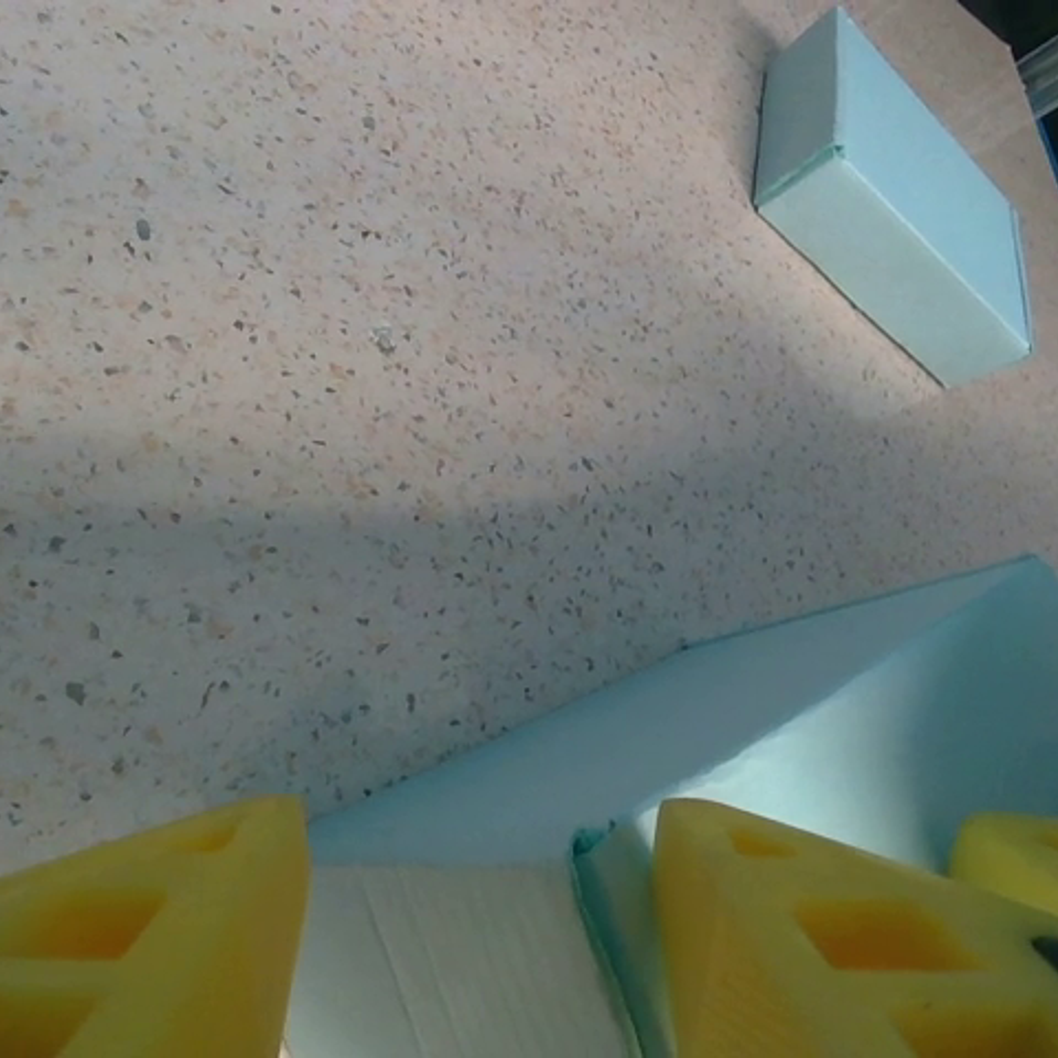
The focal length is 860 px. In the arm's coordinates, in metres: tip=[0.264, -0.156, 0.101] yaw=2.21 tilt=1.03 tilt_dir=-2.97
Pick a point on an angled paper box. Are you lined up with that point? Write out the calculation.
Angled paper box: at (867, 186)
Going straight down, the gripper lands at: (478, 843)
Error right in the image ≈ 0.225 m
Error up in the image ≈ 0.259 m
Image right, in the arm's axes = (cos(yaw), sin(yaw)) = (cos(2.21), sin(2.21)) = (-0.597, 0.803)
Image up, in the arm's axes = (-sin(yaw), cos(yaw)) = (-0.803, -0.597)
Move = error right * image right + error up * image up = 0.225 * (-0.597, 0.803) + 0.259 * (-0.803, -0.597) = (-0.342, 0.026) m
Target = tip + move = (0.264, -0.156) + (-0.342, 0.026) = (-0.078, -0.130) m
Length of the move = sqrt((-0.342)^2 + 0.026^2) = 0.343 m
Lined up (within 0.02 m)? 0.343 >= 0.02, so no
